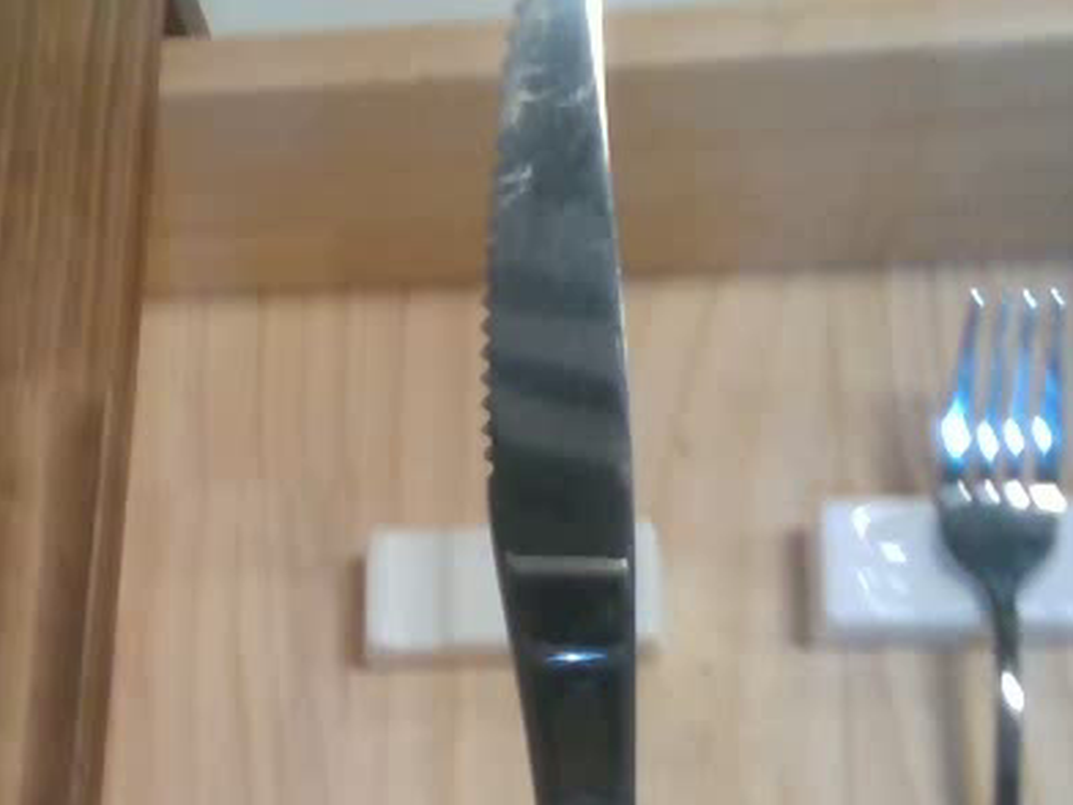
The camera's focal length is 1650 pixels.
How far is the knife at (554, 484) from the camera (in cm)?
16.3
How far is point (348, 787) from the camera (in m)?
0.414
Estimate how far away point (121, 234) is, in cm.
35.3
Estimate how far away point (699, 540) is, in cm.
42.3
